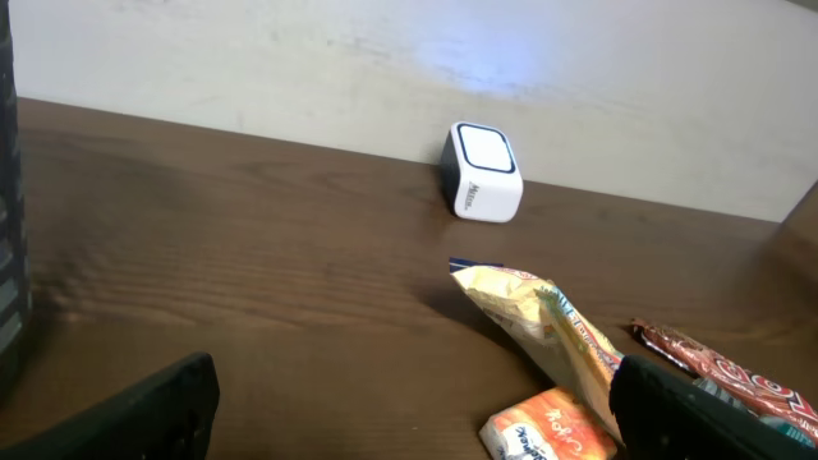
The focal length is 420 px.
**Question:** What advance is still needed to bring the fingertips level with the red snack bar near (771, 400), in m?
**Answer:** 0.187 metres.

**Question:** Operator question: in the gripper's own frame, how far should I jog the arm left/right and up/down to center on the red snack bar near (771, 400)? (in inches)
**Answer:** 12.4 inches to the right, 8.6 inches down.

